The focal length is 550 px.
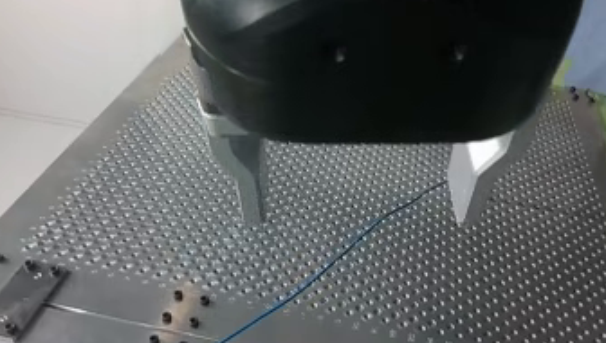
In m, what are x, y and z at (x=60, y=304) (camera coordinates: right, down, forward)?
(-0.256, 0.140, 0.584)

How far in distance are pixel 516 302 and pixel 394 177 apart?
25.2 cm

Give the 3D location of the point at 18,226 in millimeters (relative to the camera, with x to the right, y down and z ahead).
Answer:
(-342, 67, 672)

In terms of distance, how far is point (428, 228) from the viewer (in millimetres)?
714

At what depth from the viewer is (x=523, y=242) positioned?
2.309ft

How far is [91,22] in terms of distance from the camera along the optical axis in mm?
1752

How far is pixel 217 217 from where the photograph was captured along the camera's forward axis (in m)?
0.71

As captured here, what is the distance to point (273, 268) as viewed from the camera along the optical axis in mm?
644

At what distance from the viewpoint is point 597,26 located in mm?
1247

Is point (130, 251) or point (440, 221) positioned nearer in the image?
point (130, 251)

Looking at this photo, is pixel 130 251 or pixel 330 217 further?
pixel 330 217

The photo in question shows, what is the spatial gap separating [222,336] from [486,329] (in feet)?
0.94

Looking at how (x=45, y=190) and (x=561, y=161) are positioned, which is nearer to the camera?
(x=45, y=190)

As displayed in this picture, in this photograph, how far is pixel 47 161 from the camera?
188.6cm

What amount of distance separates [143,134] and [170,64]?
0.765 ft

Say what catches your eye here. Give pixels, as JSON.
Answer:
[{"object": "cable", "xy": [291, 298]}]

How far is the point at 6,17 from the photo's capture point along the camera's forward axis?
1810 millimetres

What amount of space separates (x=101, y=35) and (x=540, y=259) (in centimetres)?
153.1
